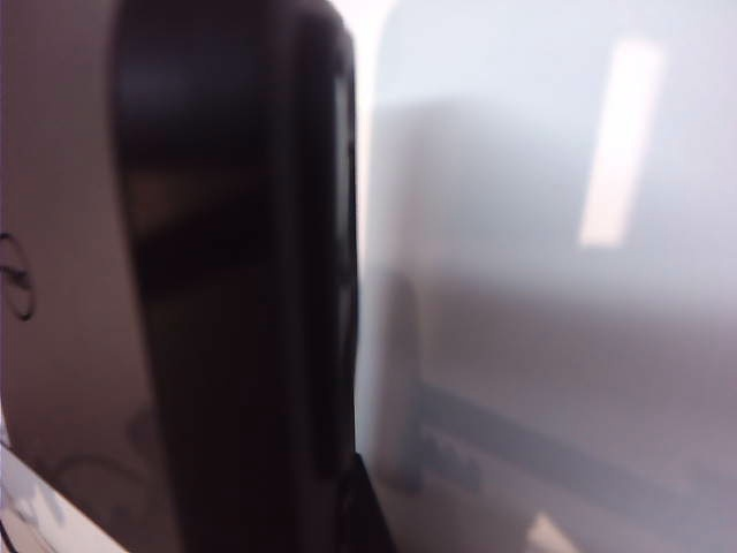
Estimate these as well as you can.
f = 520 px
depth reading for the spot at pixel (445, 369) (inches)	5.0
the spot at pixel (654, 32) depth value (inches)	3.5
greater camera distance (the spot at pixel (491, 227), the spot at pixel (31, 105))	spot at pixel (31, 105)
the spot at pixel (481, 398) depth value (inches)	4.8
